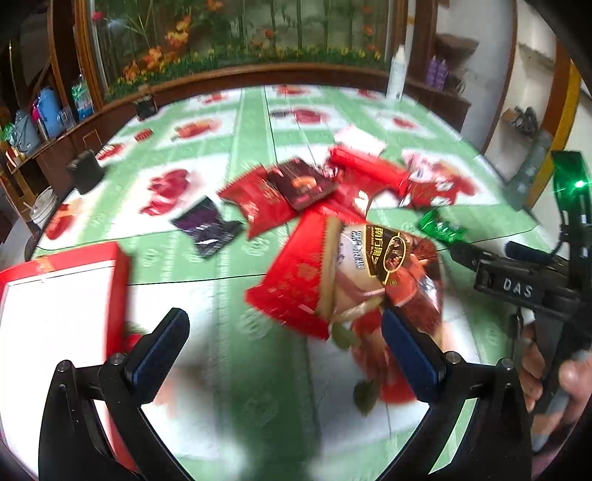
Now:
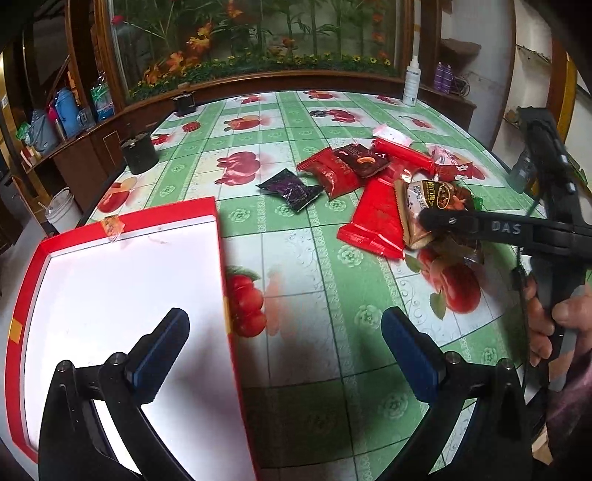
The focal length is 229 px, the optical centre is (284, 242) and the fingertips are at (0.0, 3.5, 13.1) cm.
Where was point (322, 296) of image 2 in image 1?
[211, 373]
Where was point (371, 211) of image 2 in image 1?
[290, 263]
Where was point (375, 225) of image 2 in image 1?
[292, 285]
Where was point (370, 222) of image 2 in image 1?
[286, 280]
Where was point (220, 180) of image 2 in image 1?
[144, 208]
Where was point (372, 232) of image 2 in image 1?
[285, 296]
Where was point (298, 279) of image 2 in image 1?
[189, 348]
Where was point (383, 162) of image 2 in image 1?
[328, 185]
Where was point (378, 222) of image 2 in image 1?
[298, 282]
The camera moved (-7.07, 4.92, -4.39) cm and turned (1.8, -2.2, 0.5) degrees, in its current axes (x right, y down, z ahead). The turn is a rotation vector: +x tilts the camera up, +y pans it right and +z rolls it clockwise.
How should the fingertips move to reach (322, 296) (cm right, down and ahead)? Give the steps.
Match in image 1: (211, 373)
Lens distortion: too large to triangulate
Estimated depth ≈ 16.9 cm
Right of the camera = (x − centre x) × depth / focal length = (322 − 284) × 16.9 / 229 = 2.8 cm
Down from the camera = (y − centre y) × depth / focal length = (296 − 242) × 16.9 / 229 = 4.0 cm
From the fingertips = (right, down, depth) − fingertips = (2.8, 4.0, 16.9) − (0.0, 3.5, 13.1) = (2.8, 0.5, 3.8) cm
Between the fingers? no
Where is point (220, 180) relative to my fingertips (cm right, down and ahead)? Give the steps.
Match in image 1: (144, 208)
Lens distortion: too large to triangulate
Estimated depth ≈ 27.6 cm
Right of the camera ≈ -8.2 cm
Down from the camera ≈ -8.0 cm
From the fingertips = (right, down, depth) − fingertips = (-8.2, -8.0, 27.6) − (0.0, 3.5, 13.1) = (-8.2, -11.5, 14.5) cm
Between the fingers? no
